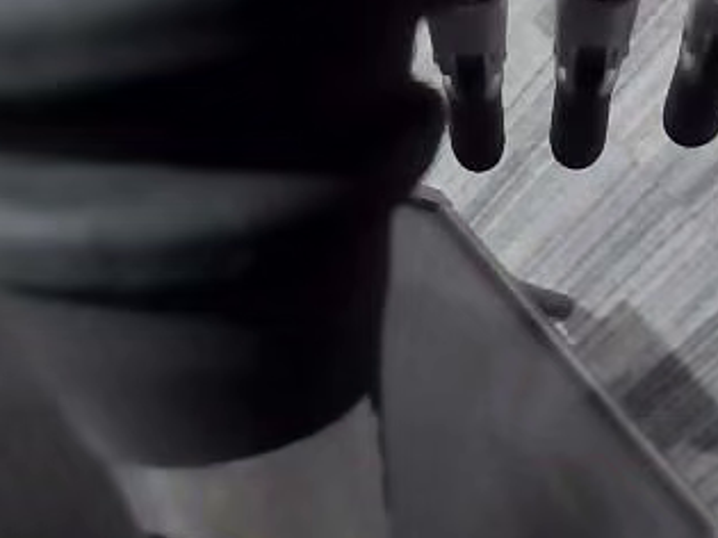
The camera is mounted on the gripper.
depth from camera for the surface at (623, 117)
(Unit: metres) 0.640m
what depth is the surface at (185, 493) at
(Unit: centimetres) 7.0cm
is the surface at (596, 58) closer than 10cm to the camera Nope
